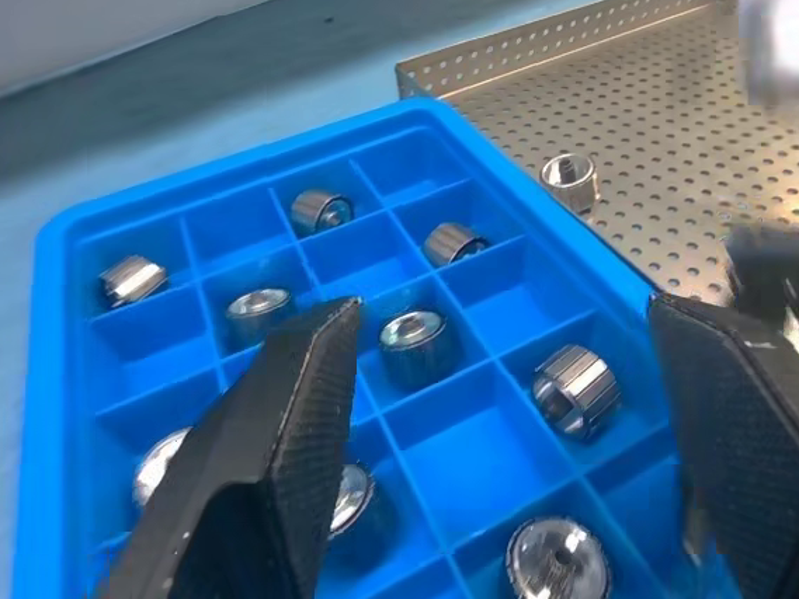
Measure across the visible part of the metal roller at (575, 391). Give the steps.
Physical size ≈ 3.1 cm
Edge pixels: (546, 362), (603, 419)
Size in pixels = √((603 - 546)² + (419 - 362)²) = 81 px
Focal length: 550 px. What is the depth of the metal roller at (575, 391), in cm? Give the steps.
Distance from the camera = focal length × physical size / size in pixels = 550 × 3.1 / 81 = 21.0 cm
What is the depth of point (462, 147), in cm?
30.3
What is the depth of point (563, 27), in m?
0.506
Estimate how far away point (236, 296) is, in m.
0.274
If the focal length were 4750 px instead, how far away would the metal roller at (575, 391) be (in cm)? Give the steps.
Distance from the camera = focal length × physical size / size in pixels = 4750 × 3.1 / 81 = 181.8 cm
